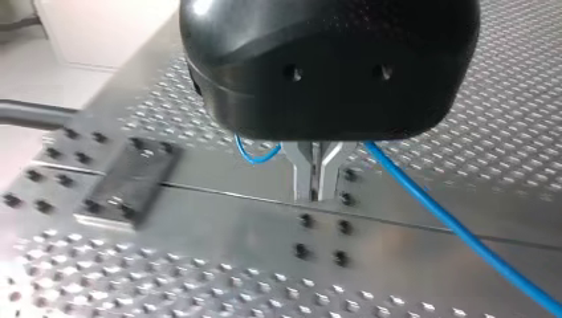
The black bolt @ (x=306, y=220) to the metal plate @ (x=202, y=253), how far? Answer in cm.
Approximately 8.4 centimeters.
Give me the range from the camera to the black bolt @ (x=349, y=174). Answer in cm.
I'd estimate 35.9 centimeters.
